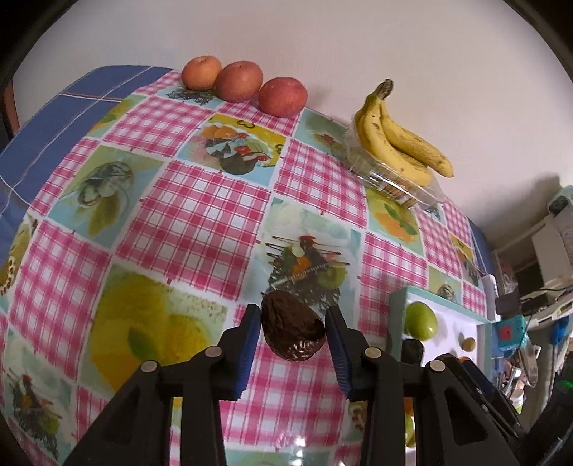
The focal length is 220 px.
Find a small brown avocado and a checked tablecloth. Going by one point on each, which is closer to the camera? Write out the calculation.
Small brown avocado: at (291, 332), depth ≈ 11.0 cm
Checked tablecloth: at (201, 229), depth ≈ 19.2 cm
Comparison: 11.0 < 19.2
Answer: small brown avocado
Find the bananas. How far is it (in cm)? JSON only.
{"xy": [398, 136], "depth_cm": 26.9}
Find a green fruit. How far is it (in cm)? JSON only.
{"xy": [421, 320], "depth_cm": 20.4}
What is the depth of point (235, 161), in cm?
23.5
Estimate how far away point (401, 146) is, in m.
0.28
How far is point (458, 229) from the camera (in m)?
0.40
